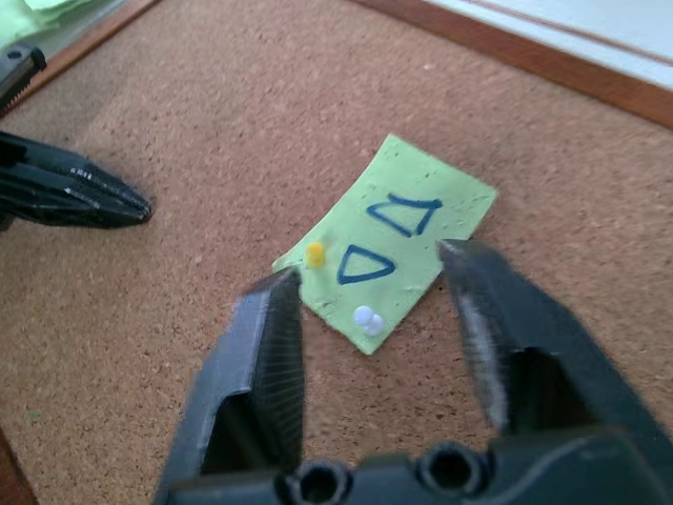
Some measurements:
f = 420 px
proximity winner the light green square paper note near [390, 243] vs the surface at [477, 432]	the surface at [477, 432]
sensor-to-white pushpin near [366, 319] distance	15.4 cm
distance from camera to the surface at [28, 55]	18.5 cm
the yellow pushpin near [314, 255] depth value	16.9 cm
